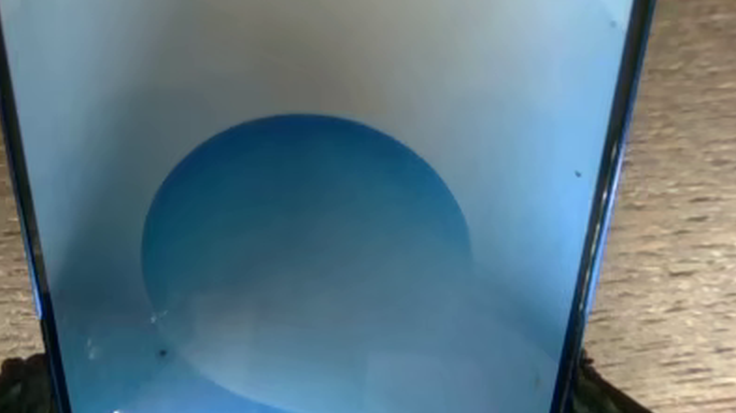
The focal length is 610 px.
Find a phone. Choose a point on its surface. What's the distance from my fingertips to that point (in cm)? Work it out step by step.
Where the fingertips would meet: at (314, 393), depth ≈ 9.5 cm
Phone: at (316, 38), depth ≈ 6.9 cm
Ahead = object depth - fingertip depth = 6.9 - 9.5 = -2.6 cm
Right of the fingertips ≈ 0.0 cm
Down from the fingertips ≈ -5.0 cm
Distance = √(ahead² + right² + down²) = √((-2.6)² + 0.0² + (-5.0)²) = 5.6 cm
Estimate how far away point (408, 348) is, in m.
0.083
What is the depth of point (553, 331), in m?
0.083
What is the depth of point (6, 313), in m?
0.098
